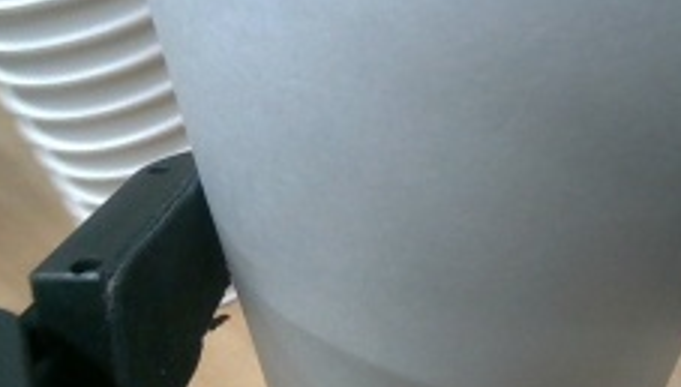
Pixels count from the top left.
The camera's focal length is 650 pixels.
Question: how much deeper in the frame is the spot at pixel 31,91 than the spot at pixel 391,352
Measure in m. Round it. Number only.
Answer: 0.15

Question: What's the distance from my viewpoint to the spot at pixel 400,298 in m? Round it. Number only.
Answer: 0.06

Question: Distance of the spot at pixel 466,376 from the lens in m? Round it. Number only.
Answer: 0.07

Question: how about the spot at pixel 385,142, is it farther than 0.11m from the camera
Answer: no

Question: From the camera, how far is the spot at pixel 466,322 in m? Round it. Number only.
Answer: 0.06

Question: Is the spot at pixel 154,193 nearer than 0.04m to the camera or not?
Answer: no

